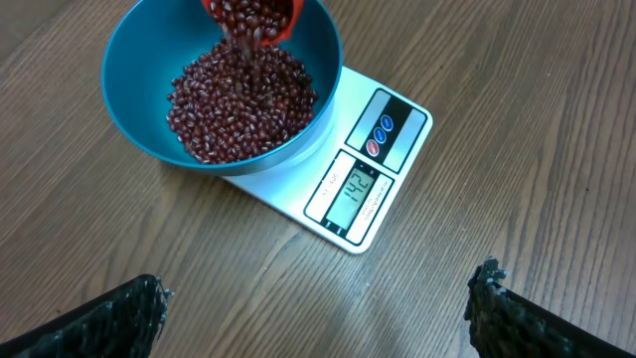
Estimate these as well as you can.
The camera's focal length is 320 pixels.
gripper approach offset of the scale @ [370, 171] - 18.7 cm.
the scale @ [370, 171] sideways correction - 4.5 cm to the right.
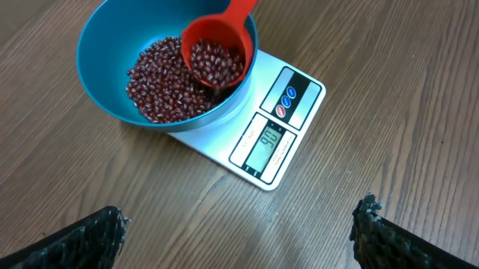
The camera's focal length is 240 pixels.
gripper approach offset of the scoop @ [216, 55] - 16.5 cm.
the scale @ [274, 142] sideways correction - 3.9 cm to the right.
